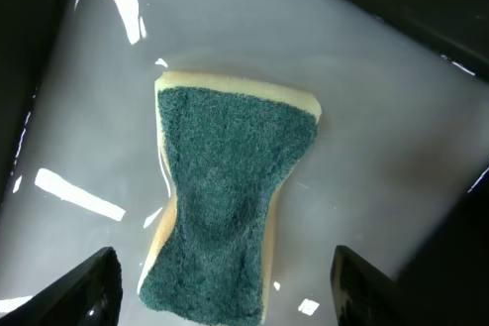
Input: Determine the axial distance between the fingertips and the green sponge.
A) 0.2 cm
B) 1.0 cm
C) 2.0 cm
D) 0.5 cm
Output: C) 2.0 cm
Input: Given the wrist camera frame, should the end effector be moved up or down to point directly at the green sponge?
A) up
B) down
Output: A) up
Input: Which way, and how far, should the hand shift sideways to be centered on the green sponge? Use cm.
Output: right 0.4 cm
